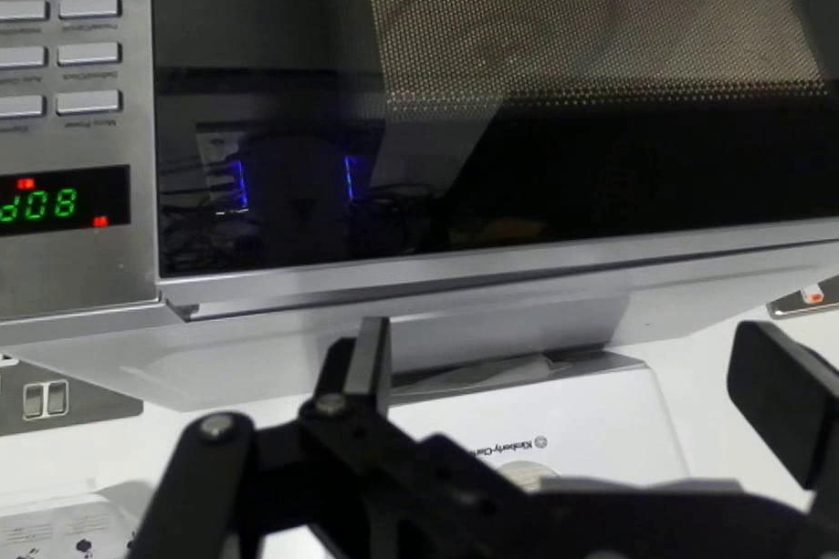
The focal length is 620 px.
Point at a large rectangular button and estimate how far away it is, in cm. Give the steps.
Position in the image: (85, 101)
Edges: (55, 104), (121, 100)
Span in pixels = sqrt((121 - 55)**2 + (104 - 100)**2) = 66 px
Physical span ~ 2.4 cm
Distance from the camera = focal length * physical span / span in pixels = 620 * 2.4 / 66 = 22.5 cm
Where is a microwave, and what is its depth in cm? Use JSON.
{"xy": [536, 144], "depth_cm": 24.9}
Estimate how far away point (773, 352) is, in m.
0.141
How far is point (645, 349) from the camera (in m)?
0.548
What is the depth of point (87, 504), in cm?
47.8
